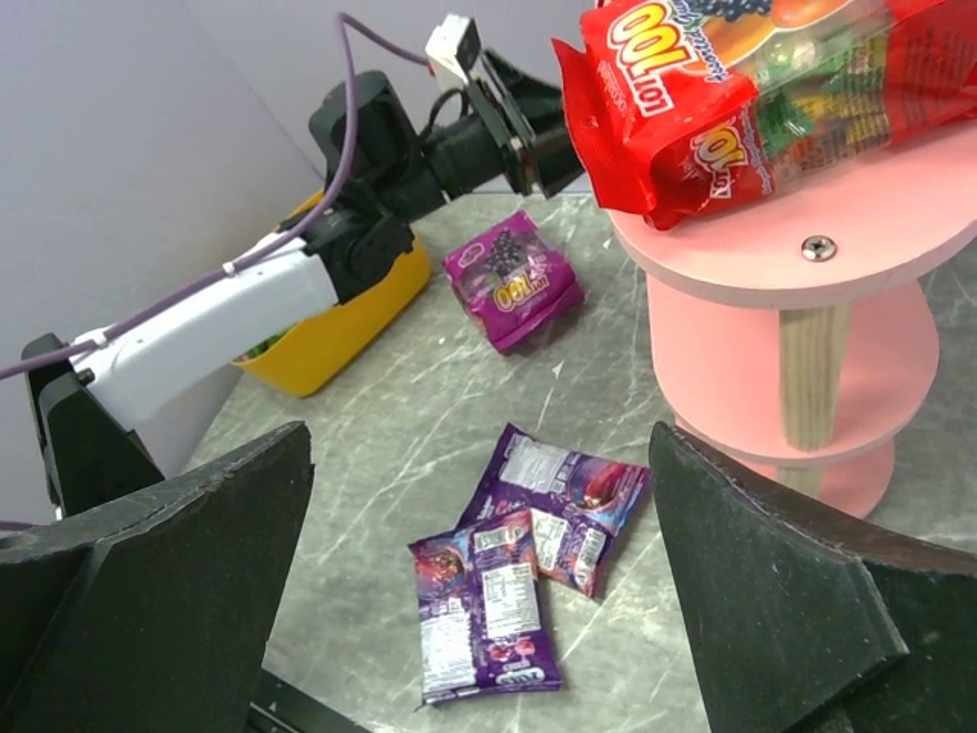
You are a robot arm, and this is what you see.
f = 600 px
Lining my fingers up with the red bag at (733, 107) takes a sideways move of 97 mm to the right.
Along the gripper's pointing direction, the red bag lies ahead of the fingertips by 149 mm.
